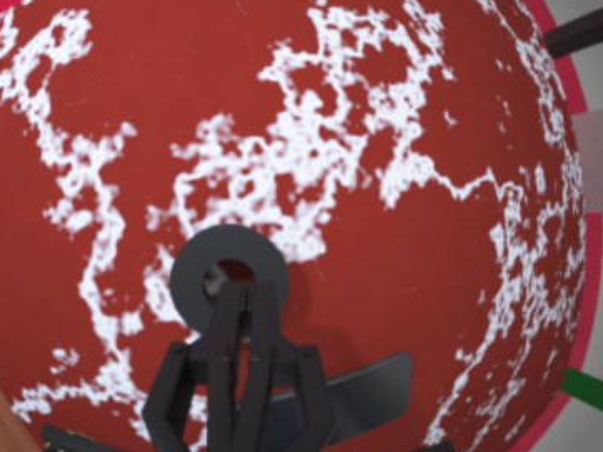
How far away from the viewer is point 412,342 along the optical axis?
22.1cm

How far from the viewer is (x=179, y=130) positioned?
6.22 inches

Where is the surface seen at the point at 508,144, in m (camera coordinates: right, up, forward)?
(0.240, 0.088, 0.253)

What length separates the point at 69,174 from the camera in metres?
0.137

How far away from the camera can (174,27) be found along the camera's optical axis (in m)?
0.150

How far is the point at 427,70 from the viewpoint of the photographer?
213mm

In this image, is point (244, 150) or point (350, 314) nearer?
point (244, 150)

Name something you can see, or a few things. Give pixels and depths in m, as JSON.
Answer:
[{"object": "phone", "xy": [352, 399], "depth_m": 0.198}]

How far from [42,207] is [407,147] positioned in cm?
27.3

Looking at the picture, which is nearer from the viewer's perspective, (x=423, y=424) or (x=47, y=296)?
(x=47, y=296)

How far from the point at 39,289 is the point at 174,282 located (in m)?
0.112

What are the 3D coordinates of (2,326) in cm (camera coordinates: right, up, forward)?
(-23.0, -8.4, 11.9)

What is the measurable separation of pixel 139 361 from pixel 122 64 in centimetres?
20.8

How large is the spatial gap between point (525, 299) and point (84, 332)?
1.529ft

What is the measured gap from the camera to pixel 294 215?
183 mm

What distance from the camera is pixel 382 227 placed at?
0.203 meters

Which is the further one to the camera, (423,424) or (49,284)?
(423,424)

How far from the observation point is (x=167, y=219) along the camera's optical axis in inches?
6.27
